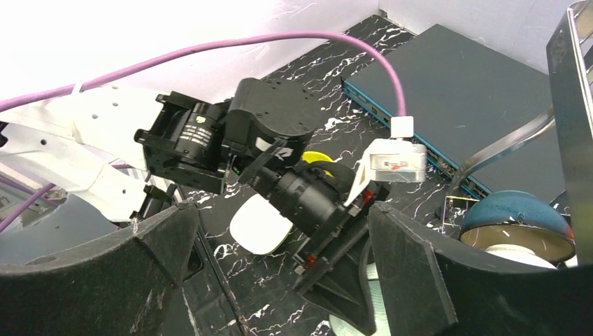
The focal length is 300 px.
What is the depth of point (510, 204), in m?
0.363
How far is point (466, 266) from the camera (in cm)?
6.7
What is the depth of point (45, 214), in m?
0.696
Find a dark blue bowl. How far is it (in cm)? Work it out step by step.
Position in the image: (509, 218)
Edge pixels: (517, 244), (527, 193)
Apparent size = √((527 − 517)² + (244 − 193)²) = 52 px
Physical size ≈ 6.3 cm
Depth = focal length × physical size ÷ apparent size = 300 × 6.3 ÷ 52 = 36.3 cm
